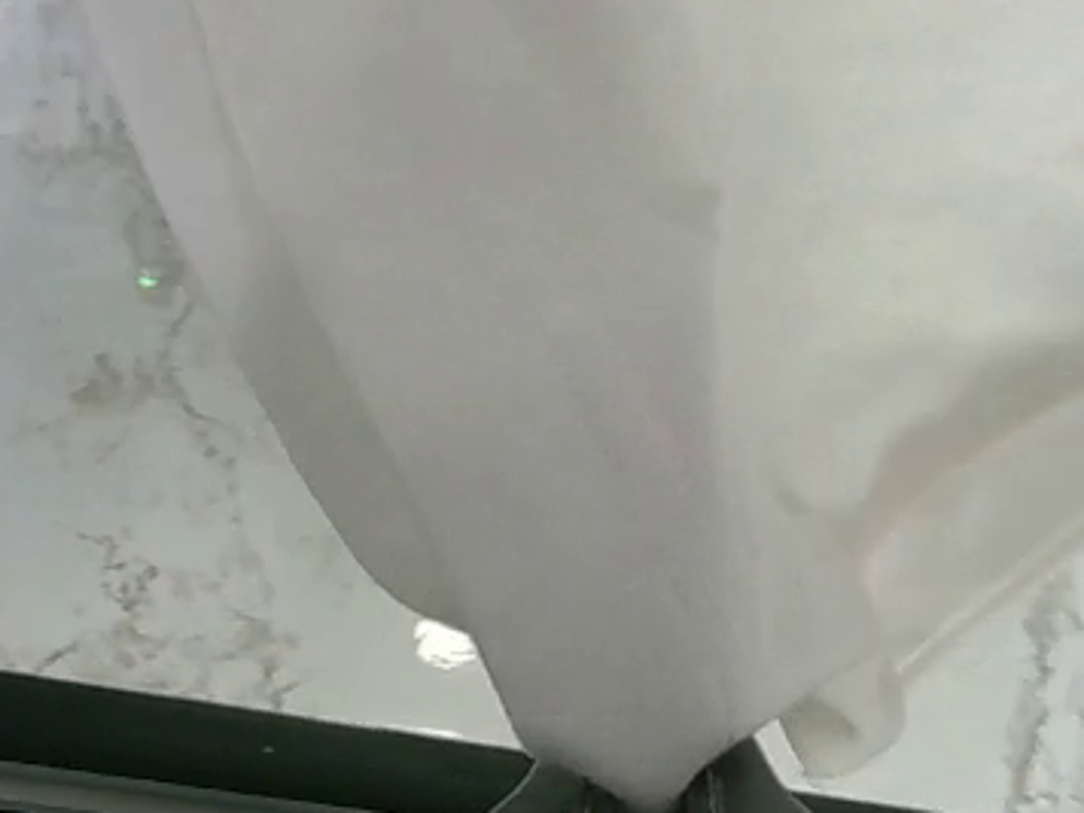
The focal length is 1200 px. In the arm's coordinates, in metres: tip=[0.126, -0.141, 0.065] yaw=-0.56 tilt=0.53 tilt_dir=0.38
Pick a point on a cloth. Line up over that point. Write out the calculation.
Cloth: pixel (723, 242)
Going straight down, the gripper lands at: (539, 543)
Gap right in the picture ≈ 0.030 m
Gap up in the picture ≈ 0.048 m
Picture right, in the arm's axes = (cos(yaw), sin(yaw)) = (cos(-0.56), sin(-0.56)) = (0.847, -0.531)
Picture up, in the arm's axes = (-sin(yaw), cos(yaw)) = (0.531, 0.847)
Move = gap right × picture right + gap up × picture up = 0.030 × (0.847, -0.531) + 0.048 × (0.531, 0.847) = (0.051, 0.025) m
Goal = tip + move = (0.126, -0.141) + (0.051, 0.025) = (0.177, -0.116) m
Distance to move = √(0.051² + 0.025²) = 0.057 m
Lined up to begin with (within 0.02 m)? 0.057 ≥ 0.02, so no
